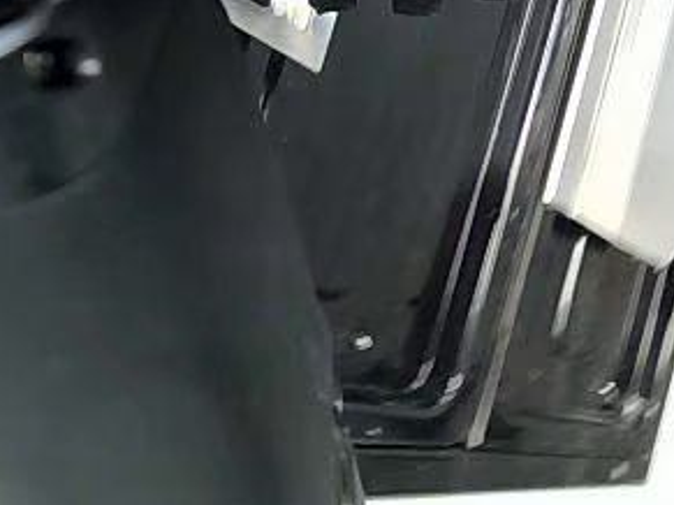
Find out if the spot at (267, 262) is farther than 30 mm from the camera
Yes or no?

Yes

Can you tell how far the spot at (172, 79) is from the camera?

53 mm

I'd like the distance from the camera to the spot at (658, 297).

467 mm

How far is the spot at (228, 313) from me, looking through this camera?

61 mm

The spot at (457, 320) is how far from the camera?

322 mm

